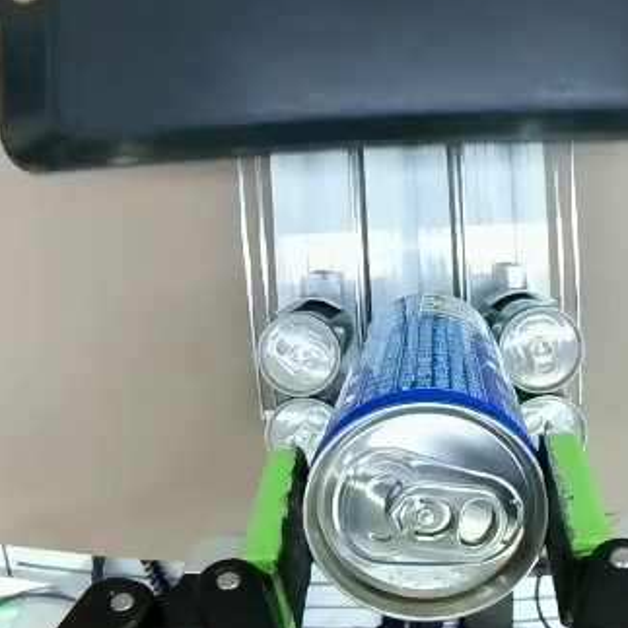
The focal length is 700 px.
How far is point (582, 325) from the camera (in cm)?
54.8
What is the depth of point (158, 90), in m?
0.408
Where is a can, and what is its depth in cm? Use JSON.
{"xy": [424, 508], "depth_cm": 13.4}
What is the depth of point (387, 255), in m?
0.544
